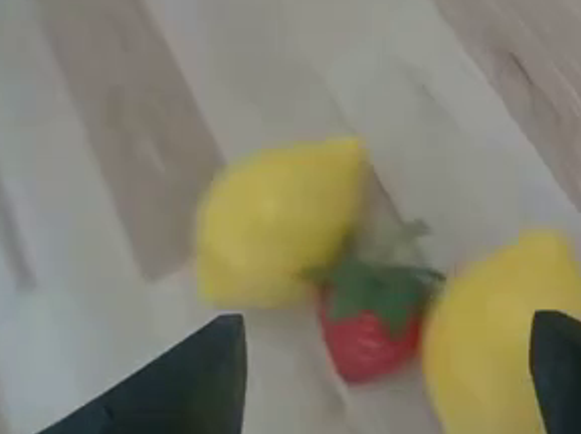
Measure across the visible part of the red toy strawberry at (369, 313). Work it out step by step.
Actual size ~ 3.4 cm
Endpoints: (348, 379), (387, 263)
Size in the image = sqrt((387 - 348)**2 + (379 - 263)**2) = 122 px
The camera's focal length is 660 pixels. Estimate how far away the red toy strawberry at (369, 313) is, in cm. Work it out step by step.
Depth = focal length * actual size / size in the image = 660 * 3.4 / 122 = 18.4 cm
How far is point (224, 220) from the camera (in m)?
0.181
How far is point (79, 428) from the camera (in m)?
0.067
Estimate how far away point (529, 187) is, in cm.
19.0
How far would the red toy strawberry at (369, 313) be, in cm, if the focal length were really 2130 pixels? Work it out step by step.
Depth = focal length * actual size / size in the image = 2130 * 3.4 / 122 = 59.4 cm
